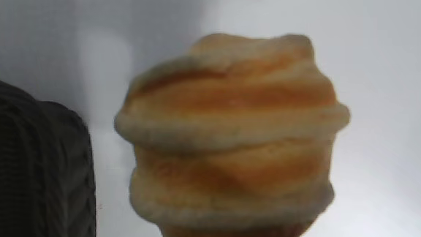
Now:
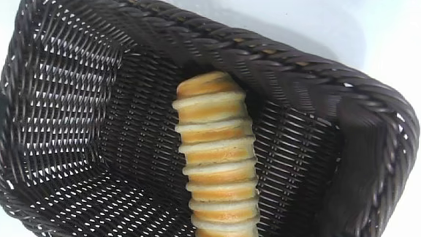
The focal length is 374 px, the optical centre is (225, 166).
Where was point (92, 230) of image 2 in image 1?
out of view
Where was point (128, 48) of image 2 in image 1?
out of view
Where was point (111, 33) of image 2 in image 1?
out of view
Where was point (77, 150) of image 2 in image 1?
out of view
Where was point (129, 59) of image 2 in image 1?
out of view
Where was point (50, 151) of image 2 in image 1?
out of view
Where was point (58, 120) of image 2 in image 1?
out of view
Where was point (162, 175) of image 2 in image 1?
out of view
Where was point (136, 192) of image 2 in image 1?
out of view
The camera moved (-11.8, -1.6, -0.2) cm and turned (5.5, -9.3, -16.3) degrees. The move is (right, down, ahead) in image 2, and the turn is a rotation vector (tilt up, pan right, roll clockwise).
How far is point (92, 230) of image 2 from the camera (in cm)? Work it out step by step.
Same point in image 1: out of view, so can't triangulate
Depth ≈ 30.2 cm
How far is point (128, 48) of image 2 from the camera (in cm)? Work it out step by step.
Same point in image 1: out of view, so can't triangulate
Depth ≈ 35.0 cm
